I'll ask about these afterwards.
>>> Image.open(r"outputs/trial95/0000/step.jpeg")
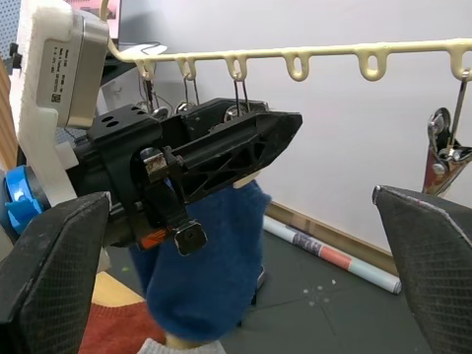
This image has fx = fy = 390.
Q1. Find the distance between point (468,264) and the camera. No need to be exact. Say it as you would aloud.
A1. Seventy-two millimetres

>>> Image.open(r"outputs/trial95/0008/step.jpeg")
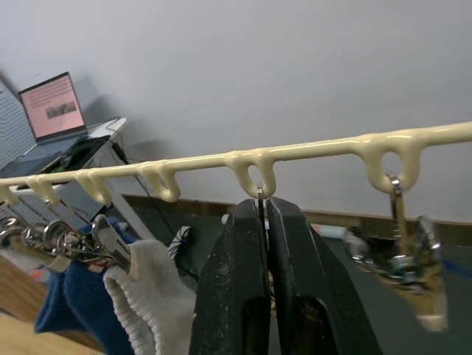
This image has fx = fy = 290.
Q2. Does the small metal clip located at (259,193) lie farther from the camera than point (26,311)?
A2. No

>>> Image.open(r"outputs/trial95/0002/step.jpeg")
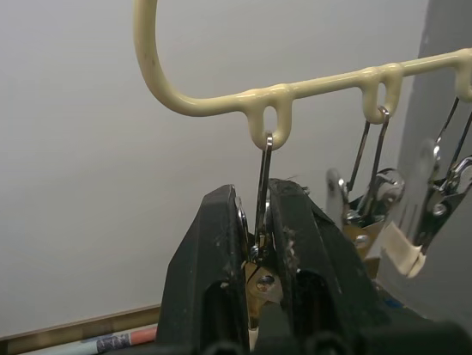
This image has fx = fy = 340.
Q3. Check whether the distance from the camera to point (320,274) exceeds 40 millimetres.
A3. Yes

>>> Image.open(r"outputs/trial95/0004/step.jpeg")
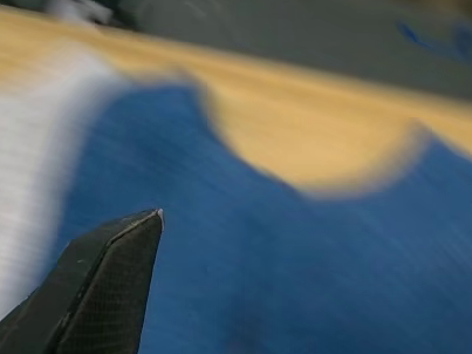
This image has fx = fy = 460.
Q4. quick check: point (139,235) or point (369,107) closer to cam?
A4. Point (139,235)

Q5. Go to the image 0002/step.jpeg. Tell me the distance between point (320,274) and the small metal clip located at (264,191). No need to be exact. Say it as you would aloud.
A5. Forty-two millimetres

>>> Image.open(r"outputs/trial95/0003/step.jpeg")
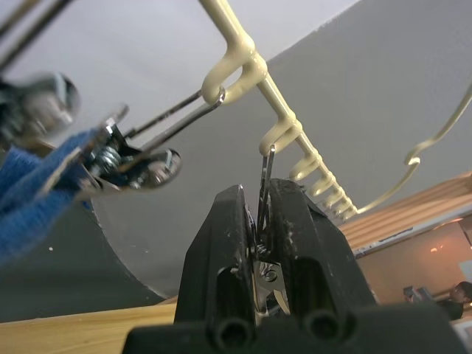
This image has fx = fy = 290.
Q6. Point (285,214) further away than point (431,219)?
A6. No

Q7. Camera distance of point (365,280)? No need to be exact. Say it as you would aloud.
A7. Sixty-two millimetres

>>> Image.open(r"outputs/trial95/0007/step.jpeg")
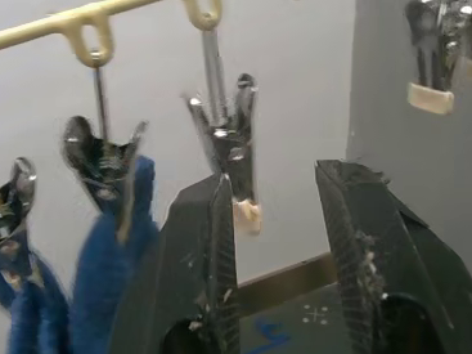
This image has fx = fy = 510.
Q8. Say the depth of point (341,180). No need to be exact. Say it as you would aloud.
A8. Eighty-nine millimetres

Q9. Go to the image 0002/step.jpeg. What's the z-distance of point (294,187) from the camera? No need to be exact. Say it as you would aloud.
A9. Ninety-four millimetres

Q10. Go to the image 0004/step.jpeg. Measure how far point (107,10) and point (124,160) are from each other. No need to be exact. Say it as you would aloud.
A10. Eight hundred eighty-one millimetres

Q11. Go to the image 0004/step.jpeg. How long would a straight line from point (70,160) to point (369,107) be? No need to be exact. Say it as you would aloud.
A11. One hundred thirty millimetres

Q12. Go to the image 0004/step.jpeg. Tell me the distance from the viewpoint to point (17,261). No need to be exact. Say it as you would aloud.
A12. One hundred eighty-nine millimetres

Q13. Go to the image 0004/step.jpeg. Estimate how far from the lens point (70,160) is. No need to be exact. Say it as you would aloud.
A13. Two hundred four millimetres

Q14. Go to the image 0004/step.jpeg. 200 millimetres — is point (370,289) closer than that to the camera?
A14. Yes

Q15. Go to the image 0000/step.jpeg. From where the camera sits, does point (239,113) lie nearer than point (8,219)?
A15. No

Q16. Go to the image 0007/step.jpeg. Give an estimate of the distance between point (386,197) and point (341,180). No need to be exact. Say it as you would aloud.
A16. Nine millimetres

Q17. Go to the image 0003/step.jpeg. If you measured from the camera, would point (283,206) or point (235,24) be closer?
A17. Point (283,206)

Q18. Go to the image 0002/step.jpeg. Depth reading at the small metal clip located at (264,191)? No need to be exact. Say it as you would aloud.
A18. One hundred three millimetres

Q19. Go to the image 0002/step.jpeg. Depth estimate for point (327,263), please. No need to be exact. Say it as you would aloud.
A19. Sixty-five millimetres

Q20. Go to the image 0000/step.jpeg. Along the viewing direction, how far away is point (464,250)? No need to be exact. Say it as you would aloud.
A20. Seventy-three millimetres

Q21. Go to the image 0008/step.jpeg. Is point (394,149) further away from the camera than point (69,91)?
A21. No

